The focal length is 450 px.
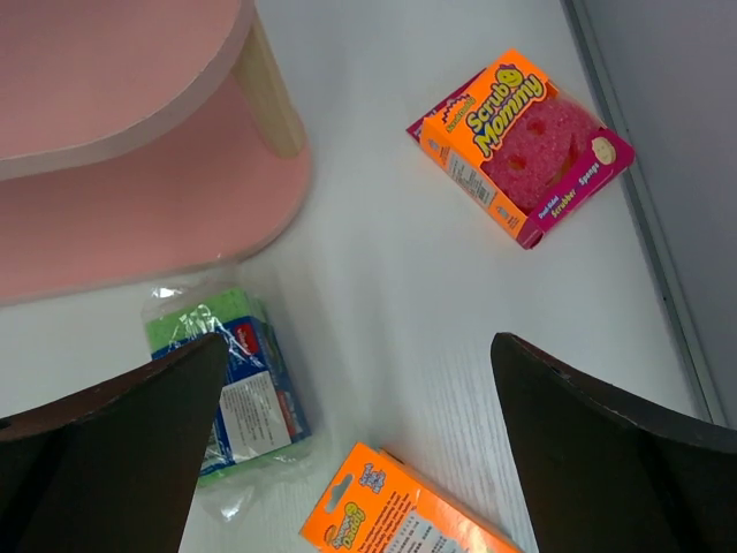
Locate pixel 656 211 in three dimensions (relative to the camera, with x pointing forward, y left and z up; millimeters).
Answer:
(373, -241, 58)

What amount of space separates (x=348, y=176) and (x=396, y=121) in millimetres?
69

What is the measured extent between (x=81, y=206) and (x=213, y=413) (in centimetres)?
31.6

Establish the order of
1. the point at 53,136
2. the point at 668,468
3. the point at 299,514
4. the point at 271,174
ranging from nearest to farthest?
the point at 668,468
the point at 53,136
the point at 299,514
the point at 271,174

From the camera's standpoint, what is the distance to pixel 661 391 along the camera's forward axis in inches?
13.33

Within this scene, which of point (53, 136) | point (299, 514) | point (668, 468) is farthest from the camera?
point (299, 514)

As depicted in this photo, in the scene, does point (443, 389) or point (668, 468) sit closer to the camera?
point (668, 468)

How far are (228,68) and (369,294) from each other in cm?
20.1

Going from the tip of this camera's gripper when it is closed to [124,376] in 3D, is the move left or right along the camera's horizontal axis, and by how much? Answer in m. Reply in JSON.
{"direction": "left", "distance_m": 0.052}

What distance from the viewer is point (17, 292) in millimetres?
356

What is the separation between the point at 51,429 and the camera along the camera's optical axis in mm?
70

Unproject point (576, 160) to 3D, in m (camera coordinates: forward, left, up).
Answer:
(0.345, -0.160, 0.092)

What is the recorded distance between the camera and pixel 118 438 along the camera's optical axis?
0.084 m

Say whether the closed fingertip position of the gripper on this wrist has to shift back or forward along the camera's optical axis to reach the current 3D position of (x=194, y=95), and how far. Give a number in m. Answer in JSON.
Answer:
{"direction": "forward", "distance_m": 0.057}

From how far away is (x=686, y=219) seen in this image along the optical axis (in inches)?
13.76

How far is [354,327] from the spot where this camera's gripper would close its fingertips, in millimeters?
214

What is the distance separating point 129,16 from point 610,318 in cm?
37.0

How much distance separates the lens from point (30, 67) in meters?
0.204

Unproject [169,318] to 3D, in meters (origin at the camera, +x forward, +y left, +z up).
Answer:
(0.308, 0.136, -0.026)

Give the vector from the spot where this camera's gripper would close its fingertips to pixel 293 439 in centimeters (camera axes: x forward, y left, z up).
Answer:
(13.9, 4.4, -8.2)

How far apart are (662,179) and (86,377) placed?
0.497m

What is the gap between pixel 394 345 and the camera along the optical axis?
35.7 centimetres

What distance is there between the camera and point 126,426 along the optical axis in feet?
0.286

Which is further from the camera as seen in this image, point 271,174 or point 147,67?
point 271,174

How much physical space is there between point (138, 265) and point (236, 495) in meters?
0.193

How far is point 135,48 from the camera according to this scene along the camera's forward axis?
0.670 feet
